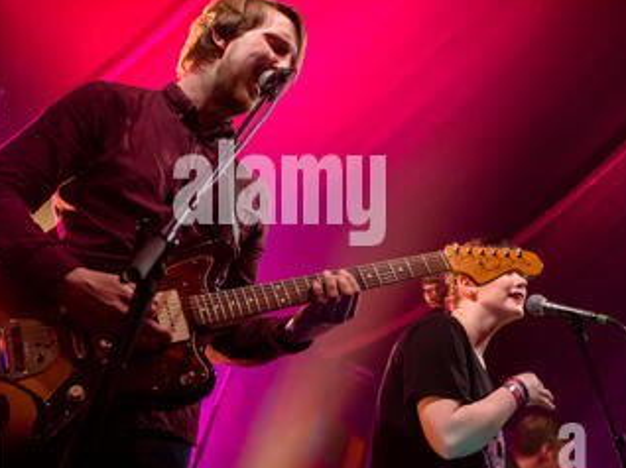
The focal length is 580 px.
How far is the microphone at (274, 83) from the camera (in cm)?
186.2
